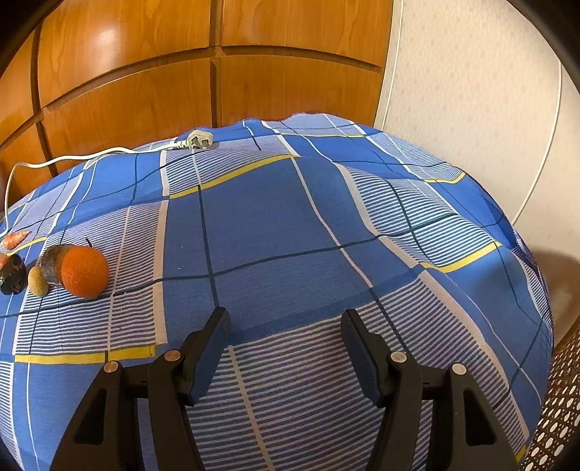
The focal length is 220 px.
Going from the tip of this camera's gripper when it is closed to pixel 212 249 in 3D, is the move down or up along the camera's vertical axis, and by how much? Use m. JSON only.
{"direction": "up", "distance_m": 0.039}

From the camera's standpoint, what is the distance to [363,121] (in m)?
0.470

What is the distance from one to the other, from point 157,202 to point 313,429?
22.3cm

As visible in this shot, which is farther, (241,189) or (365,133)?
(365,133)

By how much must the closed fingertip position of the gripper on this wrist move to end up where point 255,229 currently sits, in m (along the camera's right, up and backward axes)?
(-0.024, 0.054, -0.041)

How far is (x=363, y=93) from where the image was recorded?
41.1cm

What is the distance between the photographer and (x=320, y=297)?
133 mm

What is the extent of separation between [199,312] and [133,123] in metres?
0.394

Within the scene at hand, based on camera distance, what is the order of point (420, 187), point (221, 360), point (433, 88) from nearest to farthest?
1. point (221, 360)
2. point (420, 187)
3. point (433, 88)

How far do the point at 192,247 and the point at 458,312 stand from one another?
0.615 ft

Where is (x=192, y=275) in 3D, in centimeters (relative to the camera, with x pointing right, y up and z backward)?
(-6.1, -1.5, -13.7)

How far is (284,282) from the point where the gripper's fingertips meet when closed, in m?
0.020

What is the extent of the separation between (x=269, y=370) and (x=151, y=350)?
0.066 metres

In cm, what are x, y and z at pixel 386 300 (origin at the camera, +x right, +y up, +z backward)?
(6.5, -3.1, -13.1)

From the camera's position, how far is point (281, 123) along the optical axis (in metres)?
0.388

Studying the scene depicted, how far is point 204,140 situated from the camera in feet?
0.864

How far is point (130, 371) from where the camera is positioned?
2.44 inches

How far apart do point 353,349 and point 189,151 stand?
24.7 cm

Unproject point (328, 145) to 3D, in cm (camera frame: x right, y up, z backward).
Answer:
(6.7, 16.4, -30.9)

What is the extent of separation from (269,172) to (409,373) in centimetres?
19.0

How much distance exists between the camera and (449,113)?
0.285 meters

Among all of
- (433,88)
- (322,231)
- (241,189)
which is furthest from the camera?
(433,88)

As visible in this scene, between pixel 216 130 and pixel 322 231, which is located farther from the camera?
pixel 216 130

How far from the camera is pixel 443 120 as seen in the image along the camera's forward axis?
30.6 centimetres

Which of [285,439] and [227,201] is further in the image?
[227,201]

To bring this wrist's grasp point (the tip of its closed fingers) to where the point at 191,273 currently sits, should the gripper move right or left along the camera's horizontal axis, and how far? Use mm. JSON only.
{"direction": "left", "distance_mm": 63}

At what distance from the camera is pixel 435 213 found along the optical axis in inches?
6.79
